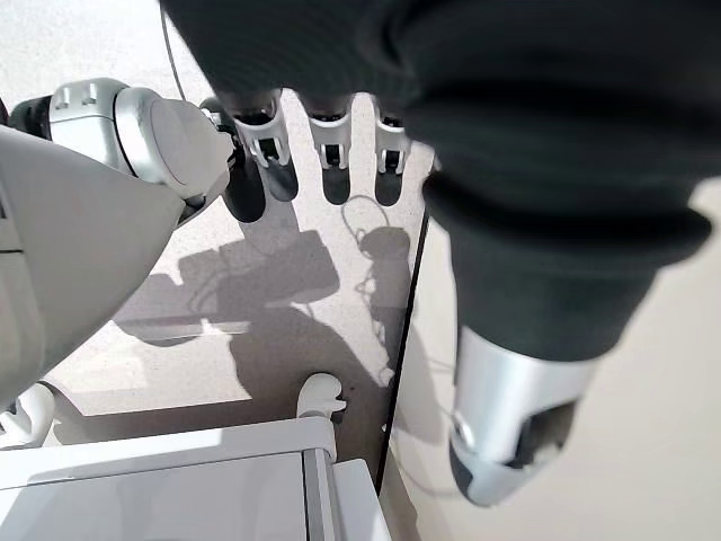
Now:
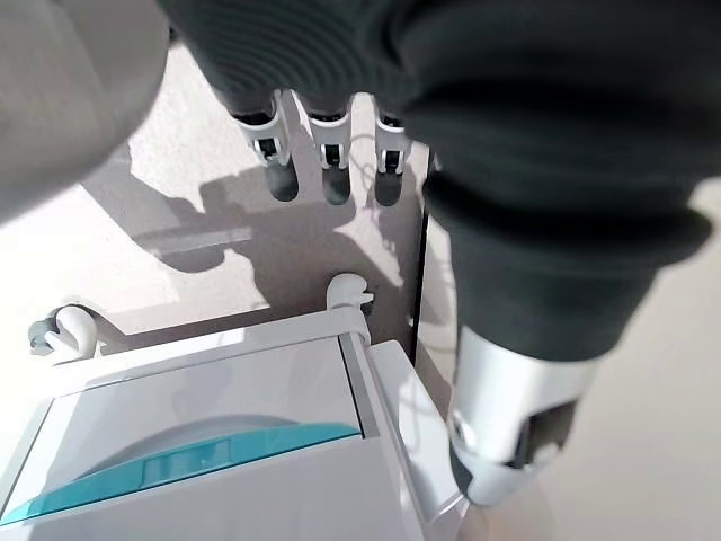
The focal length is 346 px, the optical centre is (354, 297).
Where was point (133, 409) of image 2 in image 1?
[68, 519]
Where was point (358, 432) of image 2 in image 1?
out of view
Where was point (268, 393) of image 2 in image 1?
[216, 517]
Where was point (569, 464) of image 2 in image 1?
out of view
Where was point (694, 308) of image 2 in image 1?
[637, 518]
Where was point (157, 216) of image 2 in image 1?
[142, 306]
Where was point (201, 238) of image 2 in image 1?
[182, 329]
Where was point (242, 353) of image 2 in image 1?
[199, 460]
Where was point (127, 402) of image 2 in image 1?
[64, 509]
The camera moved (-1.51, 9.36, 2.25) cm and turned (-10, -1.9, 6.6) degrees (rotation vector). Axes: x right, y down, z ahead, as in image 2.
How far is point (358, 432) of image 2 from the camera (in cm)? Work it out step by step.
Same point in image 1: out of view, so can't triangulate
Depth by eye ≈ 46.9 cm
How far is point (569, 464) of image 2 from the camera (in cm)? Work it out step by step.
Same point in image 1: out of view, so can't triangulate
Depth by eye ≈ 46.0 cm
